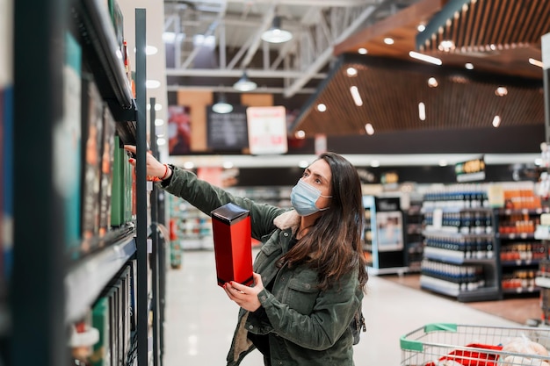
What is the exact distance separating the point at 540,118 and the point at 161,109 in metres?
8.91

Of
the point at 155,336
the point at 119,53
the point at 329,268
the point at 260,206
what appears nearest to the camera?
the point at 119,53

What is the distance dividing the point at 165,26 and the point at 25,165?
41.5 feet

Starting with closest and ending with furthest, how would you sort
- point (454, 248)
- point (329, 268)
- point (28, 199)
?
point (28, 199) → point (329, 268) → point (454, 248)

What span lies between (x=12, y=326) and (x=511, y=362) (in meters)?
1.94

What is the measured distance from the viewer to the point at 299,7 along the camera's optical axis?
13.8m

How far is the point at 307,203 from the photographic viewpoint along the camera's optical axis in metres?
1.97

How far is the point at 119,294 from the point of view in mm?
1372

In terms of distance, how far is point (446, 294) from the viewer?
7699 millimetres

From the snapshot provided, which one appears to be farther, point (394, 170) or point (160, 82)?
point (394, 170)

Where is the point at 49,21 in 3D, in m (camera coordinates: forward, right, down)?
(0.55, -0.25, -0.18)

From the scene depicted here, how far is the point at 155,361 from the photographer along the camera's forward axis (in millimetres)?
2637

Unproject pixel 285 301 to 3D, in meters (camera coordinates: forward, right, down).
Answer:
(1.84, 0.04, 0.44)

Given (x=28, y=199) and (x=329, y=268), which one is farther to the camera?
(x=329, y=268)

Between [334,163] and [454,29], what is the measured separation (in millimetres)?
4240

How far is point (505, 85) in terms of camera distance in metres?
9.05

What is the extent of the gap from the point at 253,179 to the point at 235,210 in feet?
57.0

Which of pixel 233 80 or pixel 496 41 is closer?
pixel 496 41

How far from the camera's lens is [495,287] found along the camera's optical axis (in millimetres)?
7551

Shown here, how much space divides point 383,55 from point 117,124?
7670 mm

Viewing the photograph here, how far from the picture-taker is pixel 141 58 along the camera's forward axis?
6.38 ft

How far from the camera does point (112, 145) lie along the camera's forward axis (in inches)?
47.6

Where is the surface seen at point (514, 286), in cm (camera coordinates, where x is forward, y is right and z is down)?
(761, 367, 159)
